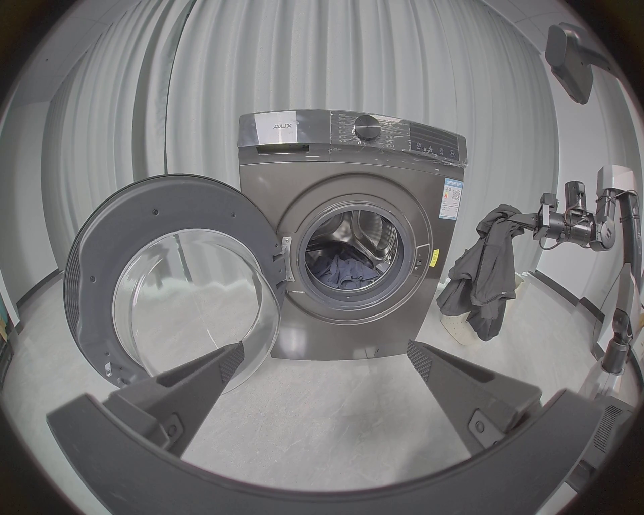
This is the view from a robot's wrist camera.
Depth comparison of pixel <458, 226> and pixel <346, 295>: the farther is pixel <458, 226>.
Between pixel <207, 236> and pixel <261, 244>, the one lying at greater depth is pixel <261, 244>.
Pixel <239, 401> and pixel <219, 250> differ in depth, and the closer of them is pixel <219, 250>.
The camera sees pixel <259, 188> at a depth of 38.2 cm.
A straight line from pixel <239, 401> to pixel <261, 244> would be 57.2 cm long.
